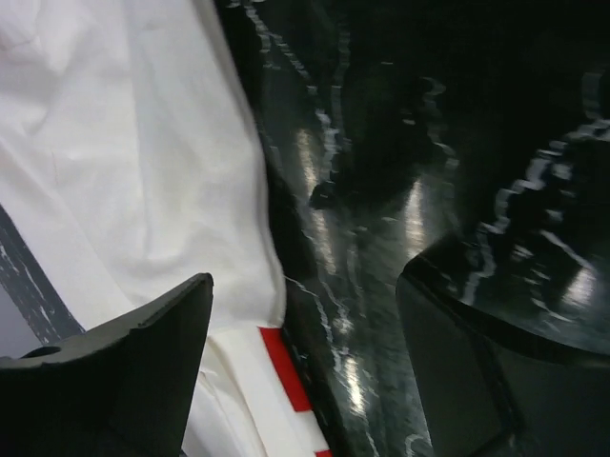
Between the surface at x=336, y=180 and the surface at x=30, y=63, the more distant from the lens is the surface at x=30, y=63.
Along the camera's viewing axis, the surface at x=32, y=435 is 57 mm out.
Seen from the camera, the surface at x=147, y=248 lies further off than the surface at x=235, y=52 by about 78 mm.
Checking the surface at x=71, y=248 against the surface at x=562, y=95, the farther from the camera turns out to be the surface at x=71, y=248.
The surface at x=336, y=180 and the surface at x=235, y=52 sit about 62 mm from each other.
